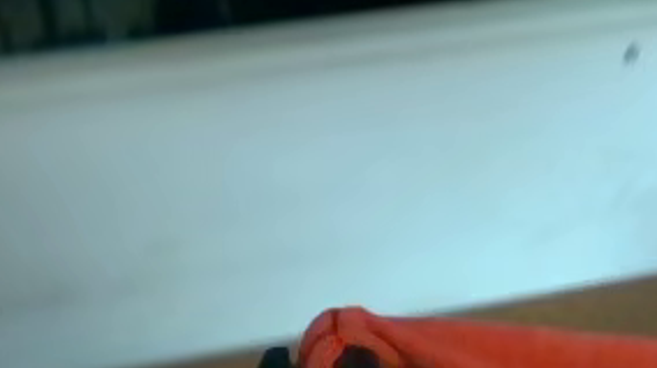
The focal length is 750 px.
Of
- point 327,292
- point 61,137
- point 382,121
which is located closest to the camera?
point 61,137

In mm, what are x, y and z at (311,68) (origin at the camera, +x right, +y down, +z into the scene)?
(-17, -115, 737)

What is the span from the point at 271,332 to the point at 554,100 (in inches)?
16.81

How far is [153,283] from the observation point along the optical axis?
0.845 m

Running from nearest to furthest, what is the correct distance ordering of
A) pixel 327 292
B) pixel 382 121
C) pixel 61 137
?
pixel 61 137 < pixel 382 121 < pixel 327 292

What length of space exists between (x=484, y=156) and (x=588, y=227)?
19.4 cm

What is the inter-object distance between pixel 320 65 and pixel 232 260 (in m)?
0.251

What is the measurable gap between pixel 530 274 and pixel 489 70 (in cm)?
30.4

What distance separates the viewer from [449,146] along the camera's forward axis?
0.824 meters

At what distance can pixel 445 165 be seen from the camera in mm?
835

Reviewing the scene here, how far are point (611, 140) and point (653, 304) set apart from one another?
227mm

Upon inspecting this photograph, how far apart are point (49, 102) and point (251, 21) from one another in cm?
20.7

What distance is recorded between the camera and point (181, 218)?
80.5 cm

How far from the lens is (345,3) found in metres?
0.743

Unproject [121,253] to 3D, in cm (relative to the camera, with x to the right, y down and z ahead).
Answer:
(-22.2, 7.3, 81.5)

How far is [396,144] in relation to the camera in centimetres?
80.8

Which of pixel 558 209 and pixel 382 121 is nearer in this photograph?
pixel 382 121

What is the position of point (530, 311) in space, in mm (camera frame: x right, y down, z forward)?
(250, 156, 945)

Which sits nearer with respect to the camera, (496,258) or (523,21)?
(523,21)

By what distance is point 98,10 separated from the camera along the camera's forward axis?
0.700 metres

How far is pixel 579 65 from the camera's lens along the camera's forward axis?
31.43 inches

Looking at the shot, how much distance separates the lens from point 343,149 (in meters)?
0.797

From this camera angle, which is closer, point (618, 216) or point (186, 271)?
point (186, 271)
